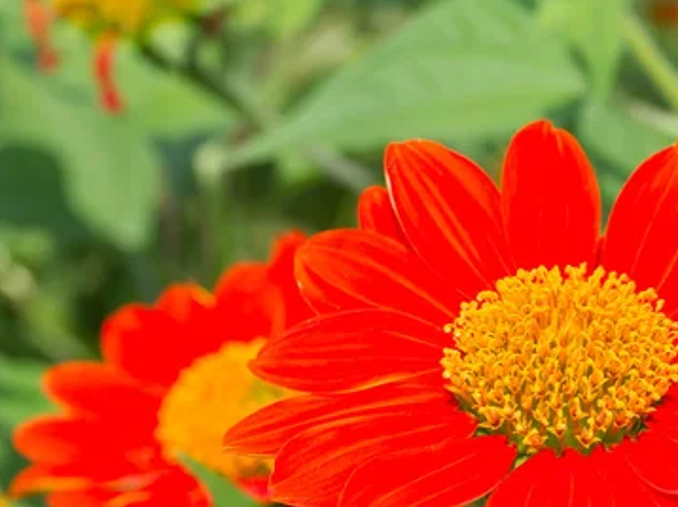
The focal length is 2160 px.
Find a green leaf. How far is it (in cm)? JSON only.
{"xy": [438, 80], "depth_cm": 35.8}
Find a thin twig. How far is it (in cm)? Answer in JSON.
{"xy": [262, 118], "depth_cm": 42.9}
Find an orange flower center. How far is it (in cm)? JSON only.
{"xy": [563, 358], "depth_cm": 26.2}
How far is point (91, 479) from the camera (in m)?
0.328
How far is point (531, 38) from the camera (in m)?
0.374
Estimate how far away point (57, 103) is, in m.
0.510
